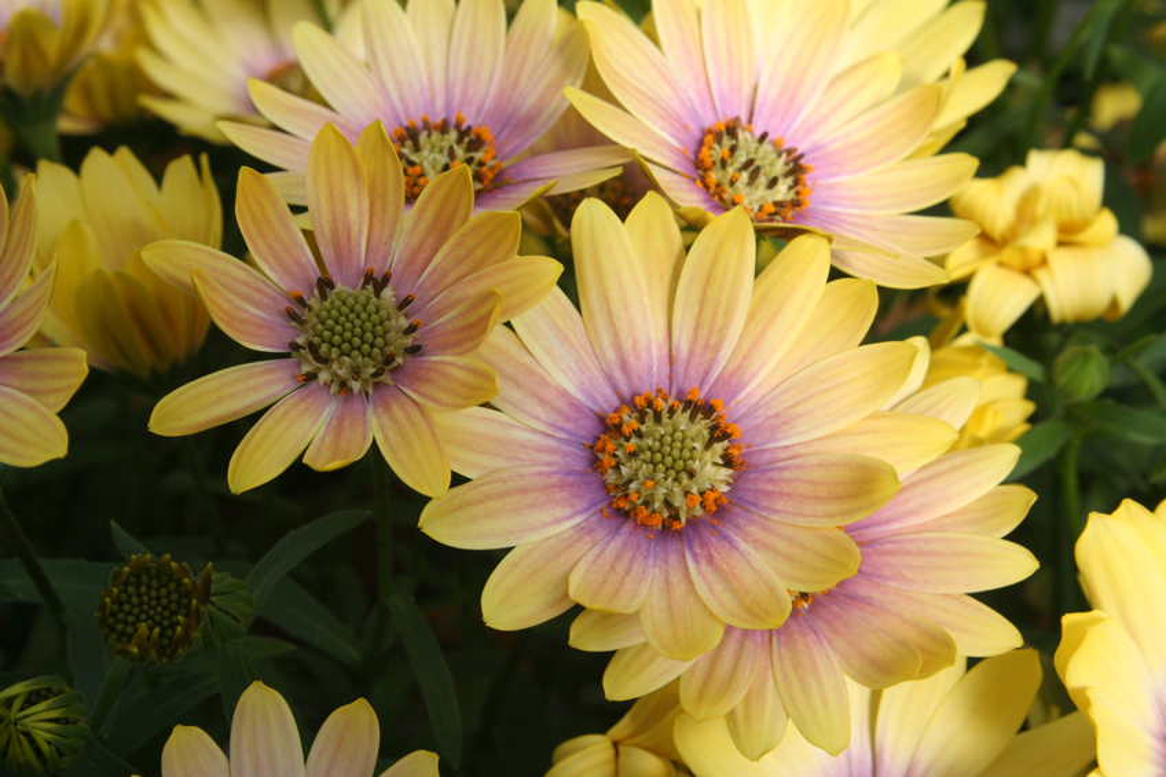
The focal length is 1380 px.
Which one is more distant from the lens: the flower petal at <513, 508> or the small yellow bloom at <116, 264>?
small yellow bloom
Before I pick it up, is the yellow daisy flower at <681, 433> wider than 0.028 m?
Yes
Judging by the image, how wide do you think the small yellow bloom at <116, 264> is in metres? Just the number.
0.029
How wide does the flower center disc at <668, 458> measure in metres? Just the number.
0.017
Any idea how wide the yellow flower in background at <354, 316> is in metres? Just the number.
0.046
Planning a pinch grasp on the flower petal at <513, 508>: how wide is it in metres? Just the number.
0.008
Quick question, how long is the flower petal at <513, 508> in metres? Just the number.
0.021
